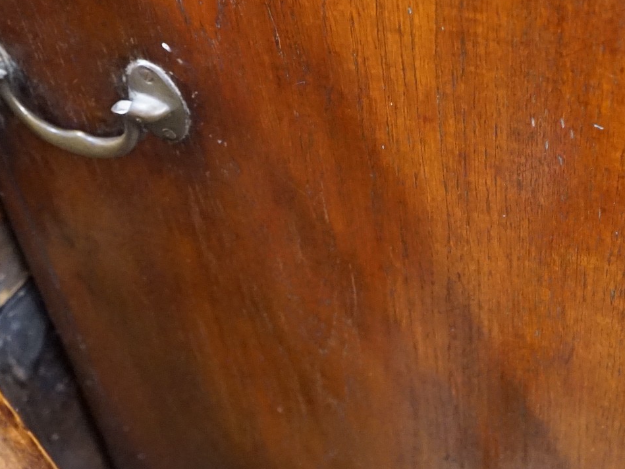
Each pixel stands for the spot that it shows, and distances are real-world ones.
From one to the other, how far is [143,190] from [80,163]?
5 centimetres

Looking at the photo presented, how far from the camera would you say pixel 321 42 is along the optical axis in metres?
0.65

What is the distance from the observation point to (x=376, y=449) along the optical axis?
92 centimetres

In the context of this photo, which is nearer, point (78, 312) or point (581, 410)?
point (581, 410)

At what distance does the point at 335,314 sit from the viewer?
825mm

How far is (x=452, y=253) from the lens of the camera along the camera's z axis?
0.72 metres

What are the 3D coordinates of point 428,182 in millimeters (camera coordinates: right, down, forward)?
(64, -29, 684)

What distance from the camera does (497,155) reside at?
643 millimetres

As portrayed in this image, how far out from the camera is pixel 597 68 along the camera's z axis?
57cm

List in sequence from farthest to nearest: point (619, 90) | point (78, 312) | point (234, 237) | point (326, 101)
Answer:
point (78, 312) > point (234, 237) > point (326, 101) > point (619, 90)

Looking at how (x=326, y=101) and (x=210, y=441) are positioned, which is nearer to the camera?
(x=326, y=101)

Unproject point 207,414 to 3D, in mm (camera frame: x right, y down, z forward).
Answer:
(-80, 141, 1006)

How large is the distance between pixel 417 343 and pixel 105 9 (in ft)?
0.92

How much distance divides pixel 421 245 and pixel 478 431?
17 cm

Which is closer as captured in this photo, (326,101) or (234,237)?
(326,101)

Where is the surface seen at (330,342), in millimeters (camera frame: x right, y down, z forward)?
(13, 73, 853)

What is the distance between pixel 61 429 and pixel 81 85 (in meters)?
0.39

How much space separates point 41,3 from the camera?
0.74m

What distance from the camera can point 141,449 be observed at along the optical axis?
1098mm

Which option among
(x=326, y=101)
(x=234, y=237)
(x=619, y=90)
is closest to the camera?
(x=619, y=90)

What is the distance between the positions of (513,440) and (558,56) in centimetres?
33

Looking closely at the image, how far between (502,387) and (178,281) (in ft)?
0.79

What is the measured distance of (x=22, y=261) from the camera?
975 millimetres
